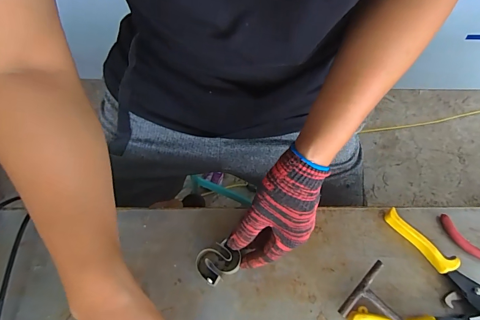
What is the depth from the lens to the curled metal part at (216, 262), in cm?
41.8
